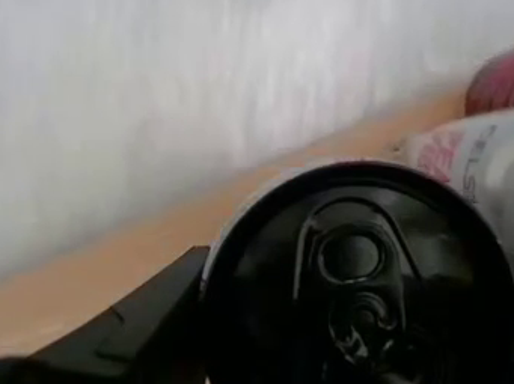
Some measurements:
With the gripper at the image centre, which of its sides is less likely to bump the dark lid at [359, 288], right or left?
left
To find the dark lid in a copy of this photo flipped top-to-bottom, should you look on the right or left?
right
